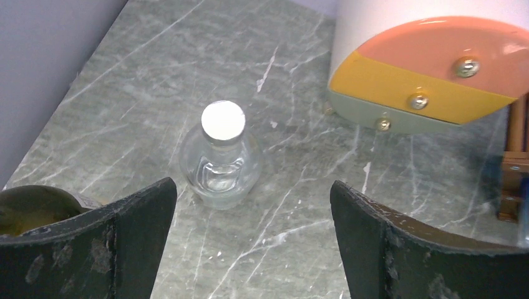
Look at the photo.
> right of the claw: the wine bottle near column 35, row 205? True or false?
false
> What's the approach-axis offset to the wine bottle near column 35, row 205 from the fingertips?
0.6 centimeters
